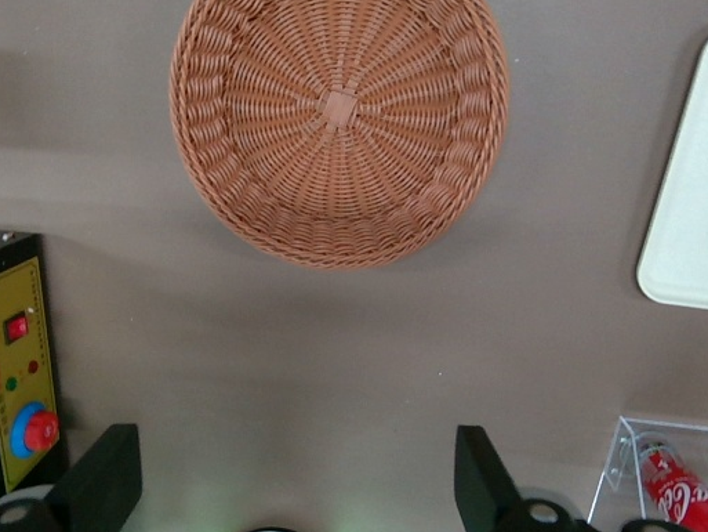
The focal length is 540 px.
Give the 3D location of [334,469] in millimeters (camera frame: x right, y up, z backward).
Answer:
(-24, -244, -643)

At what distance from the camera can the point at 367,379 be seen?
1.979 ft

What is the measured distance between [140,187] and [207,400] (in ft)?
0.837

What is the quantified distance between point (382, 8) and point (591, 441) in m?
0.510

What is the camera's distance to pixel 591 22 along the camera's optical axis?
48.0 centimetres

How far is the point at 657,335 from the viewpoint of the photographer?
56.7cm

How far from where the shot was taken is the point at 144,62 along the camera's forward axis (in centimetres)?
51.2

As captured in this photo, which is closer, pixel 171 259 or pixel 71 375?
pixel 171 259

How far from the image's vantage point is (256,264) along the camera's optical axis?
56.9cm

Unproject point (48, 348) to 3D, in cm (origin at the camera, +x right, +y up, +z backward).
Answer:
(-34.7, -9.4, -59.8)

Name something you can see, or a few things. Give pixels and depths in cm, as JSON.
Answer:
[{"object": "black control box", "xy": [6, 350], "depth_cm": 52.2}]

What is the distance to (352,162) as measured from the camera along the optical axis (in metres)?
0.517

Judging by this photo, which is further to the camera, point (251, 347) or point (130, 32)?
point (251, 347)

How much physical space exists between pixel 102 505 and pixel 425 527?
0.616 m

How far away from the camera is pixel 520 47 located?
0.490 metres

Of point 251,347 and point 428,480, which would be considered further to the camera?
point 428,480

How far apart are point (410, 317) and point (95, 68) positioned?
40.6 cm

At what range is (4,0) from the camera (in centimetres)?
50.2
